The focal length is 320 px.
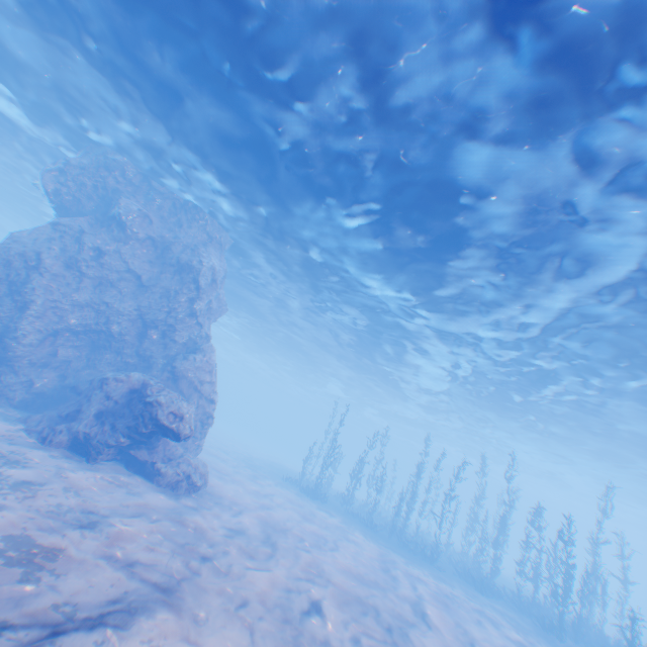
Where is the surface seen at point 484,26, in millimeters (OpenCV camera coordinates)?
(3510, -6460, 7043)

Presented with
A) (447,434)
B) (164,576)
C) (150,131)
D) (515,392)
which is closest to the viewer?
(164,576)

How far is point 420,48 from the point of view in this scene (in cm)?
785

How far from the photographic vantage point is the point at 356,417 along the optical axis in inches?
2896

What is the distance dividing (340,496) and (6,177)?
131ft

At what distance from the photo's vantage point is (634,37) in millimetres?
6309

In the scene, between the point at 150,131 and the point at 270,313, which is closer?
the point at 150,131

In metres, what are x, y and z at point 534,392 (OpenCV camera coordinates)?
(14.83, 4.87, 22.77)

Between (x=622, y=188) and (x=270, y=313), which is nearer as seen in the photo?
(x=622, y=188)

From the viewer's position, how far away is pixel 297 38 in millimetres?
8773

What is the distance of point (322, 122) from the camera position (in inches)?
422

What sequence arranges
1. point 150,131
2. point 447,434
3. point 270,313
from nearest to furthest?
1. point 150,131
2. point 270,313
3. point 447,434

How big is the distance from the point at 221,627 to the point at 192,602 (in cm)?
75

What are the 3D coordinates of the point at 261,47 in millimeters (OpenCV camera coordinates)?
(-1799, -7999, 9359)

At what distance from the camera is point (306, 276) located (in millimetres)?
21172

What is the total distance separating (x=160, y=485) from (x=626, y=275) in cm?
1801

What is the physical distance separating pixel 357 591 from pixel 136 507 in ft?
23.7

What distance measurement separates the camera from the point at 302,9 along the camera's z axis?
320 inches

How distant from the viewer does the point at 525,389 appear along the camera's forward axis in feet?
75.3

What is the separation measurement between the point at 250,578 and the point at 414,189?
41.8ft

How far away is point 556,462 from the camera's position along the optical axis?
37156 mm

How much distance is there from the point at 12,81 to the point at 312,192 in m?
15.8

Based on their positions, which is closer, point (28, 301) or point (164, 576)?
point (164, 576)
